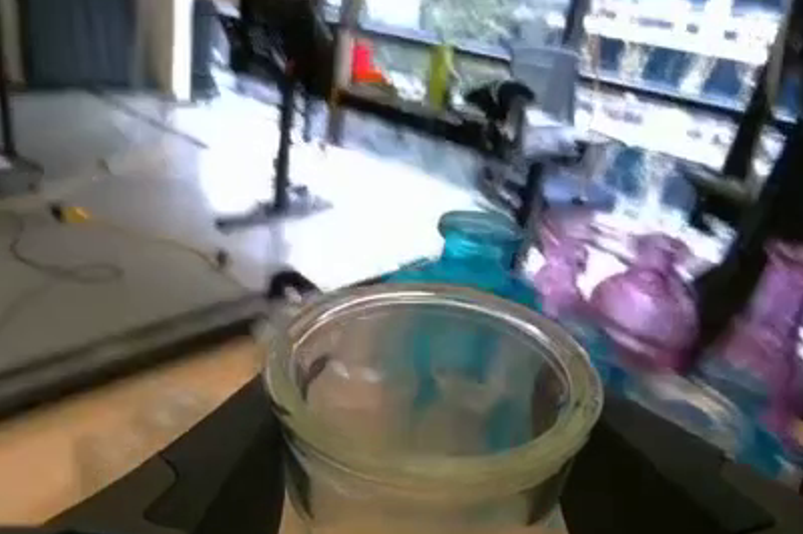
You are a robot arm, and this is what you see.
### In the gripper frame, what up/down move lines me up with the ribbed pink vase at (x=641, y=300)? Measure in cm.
Go 7.4cm down.

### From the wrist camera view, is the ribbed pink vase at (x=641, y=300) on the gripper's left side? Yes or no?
No

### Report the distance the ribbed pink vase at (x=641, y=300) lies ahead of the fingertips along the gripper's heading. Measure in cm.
23.8cm from the fingertips.

